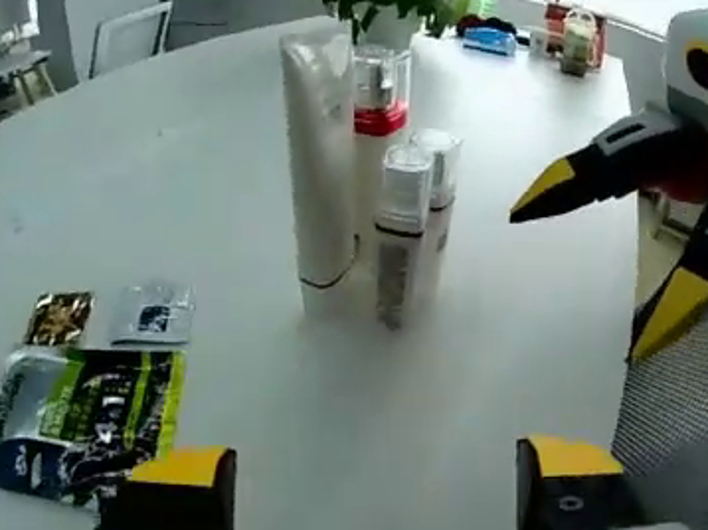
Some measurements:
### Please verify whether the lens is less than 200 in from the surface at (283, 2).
Yes

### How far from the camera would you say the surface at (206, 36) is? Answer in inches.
115.6

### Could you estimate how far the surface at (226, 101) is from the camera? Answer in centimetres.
62.9

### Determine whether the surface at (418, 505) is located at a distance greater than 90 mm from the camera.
Yes

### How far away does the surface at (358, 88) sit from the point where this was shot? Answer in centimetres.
22.6

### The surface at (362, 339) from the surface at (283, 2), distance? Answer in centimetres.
295.4

